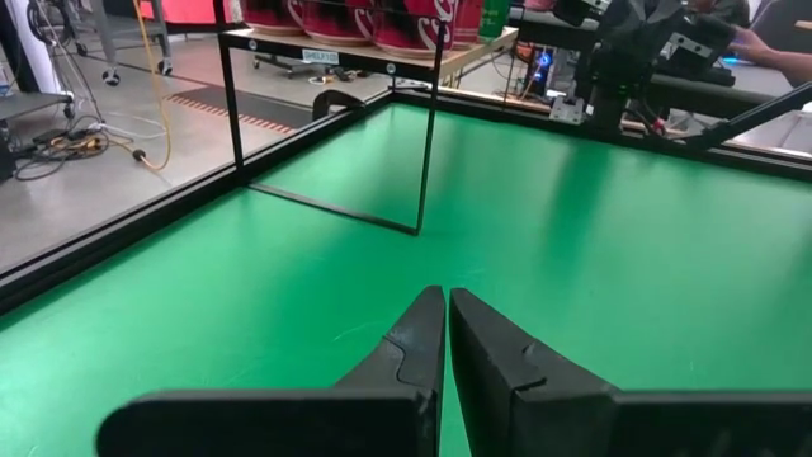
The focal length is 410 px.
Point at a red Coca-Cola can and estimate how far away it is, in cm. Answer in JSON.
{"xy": [325, 20], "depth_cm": 32.8}
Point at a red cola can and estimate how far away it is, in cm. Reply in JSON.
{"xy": [466, 24], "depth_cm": 36.9}
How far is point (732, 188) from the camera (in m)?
0.551
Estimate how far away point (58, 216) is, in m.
1.790
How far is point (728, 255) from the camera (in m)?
0.407
